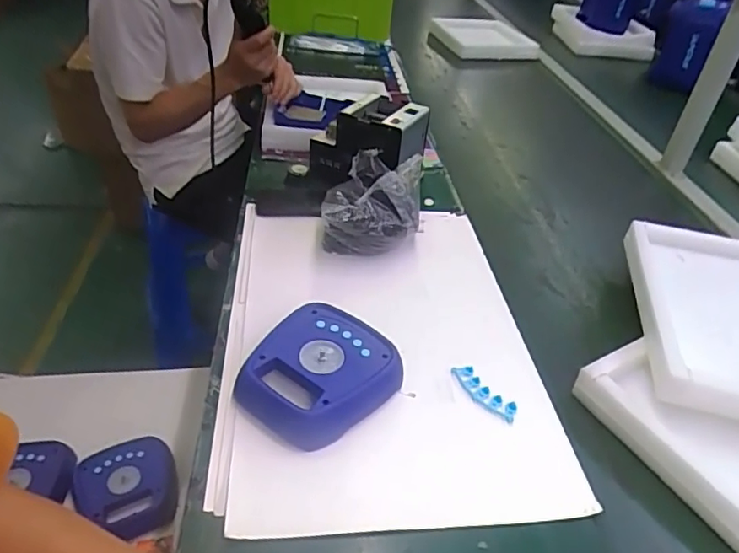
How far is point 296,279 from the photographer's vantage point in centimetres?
88.5

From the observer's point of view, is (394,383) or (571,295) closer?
(394,383)

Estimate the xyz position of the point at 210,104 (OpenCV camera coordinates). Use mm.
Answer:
(-292, -316, 993)

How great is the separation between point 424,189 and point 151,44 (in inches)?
22.89

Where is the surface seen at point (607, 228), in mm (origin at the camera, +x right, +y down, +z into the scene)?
(544, -111, 1236)

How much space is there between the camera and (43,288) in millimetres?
1804

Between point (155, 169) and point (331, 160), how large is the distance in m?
0.43

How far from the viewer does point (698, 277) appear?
2.759ft

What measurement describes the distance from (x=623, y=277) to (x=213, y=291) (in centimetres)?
108.3

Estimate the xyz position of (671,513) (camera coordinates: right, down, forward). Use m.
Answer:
(0.330, 0.259, 0.591)

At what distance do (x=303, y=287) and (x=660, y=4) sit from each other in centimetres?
204.0

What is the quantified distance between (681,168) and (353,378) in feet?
3.21

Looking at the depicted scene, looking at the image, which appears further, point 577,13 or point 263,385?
point 577,13

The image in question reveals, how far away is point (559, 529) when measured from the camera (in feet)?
1.74

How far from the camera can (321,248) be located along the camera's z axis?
2.840 feet

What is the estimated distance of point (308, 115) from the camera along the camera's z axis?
44.66 inches

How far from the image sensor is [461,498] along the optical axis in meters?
0.64

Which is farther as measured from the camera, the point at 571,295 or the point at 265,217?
the point at 571,295

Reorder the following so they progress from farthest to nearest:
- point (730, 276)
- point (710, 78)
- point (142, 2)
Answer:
point (710, 78)
point (142, 2)
point (730, 276)

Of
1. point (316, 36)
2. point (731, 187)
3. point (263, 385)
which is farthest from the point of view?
point (316, 36)

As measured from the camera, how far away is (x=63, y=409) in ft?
3.40

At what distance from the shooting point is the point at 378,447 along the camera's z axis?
2.143ft

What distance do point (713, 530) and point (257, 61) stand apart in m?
0.98
